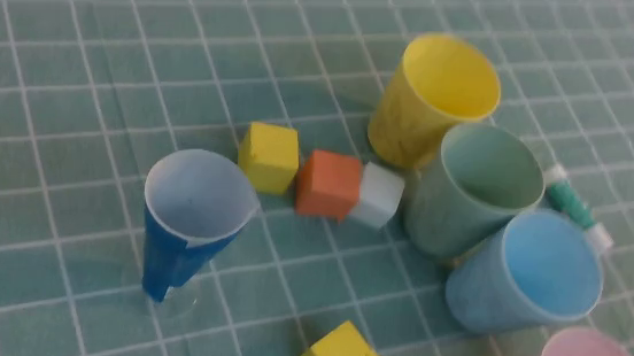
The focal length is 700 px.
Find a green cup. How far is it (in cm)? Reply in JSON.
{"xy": [481, 178], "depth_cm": 52.0}
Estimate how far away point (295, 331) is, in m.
0.478
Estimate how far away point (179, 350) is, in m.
0.449
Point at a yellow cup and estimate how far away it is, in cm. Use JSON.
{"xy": [446, 85], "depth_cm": 53.9}
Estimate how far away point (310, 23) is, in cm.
61.2
